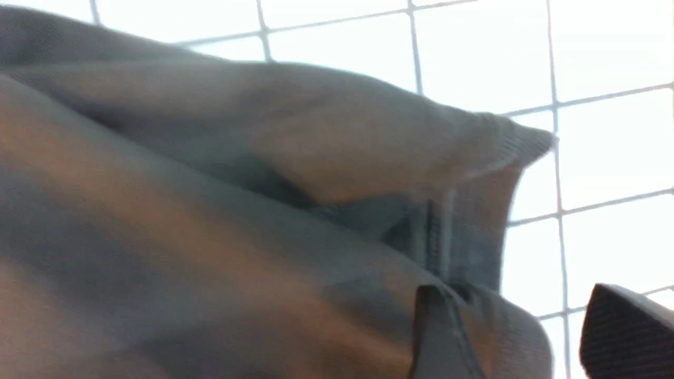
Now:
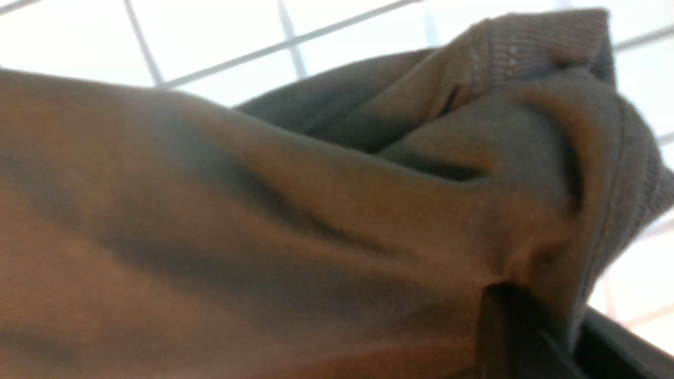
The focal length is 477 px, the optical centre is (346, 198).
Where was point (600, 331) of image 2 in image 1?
on the gripper
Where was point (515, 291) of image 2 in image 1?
on the gripper
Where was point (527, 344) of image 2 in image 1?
on the gripper
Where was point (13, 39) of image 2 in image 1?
out of view
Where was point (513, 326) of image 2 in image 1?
on the gripper
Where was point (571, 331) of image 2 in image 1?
on the gripper
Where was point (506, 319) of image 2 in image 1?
on the gripper
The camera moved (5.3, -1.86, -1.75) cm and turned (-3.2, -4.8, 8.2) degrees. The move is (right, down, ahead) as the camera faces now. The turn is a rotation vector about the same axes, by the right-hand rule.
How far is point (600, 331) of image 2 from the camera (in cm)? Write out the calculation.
Match in image 1: it moves with the camera, so can't triangulate
Depth by eye ≈ 8.5 cm
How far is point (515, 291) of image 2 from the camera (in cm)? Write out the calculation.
Match in image 1: it moves with the camera, so can't triangulate
Depth by eye ≈ 10.1 cm
